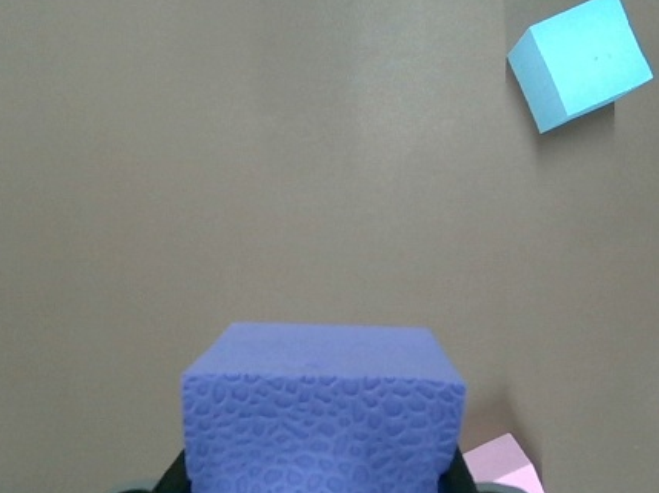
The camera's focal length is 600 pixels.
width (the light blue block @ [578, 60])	7.5 centimeters
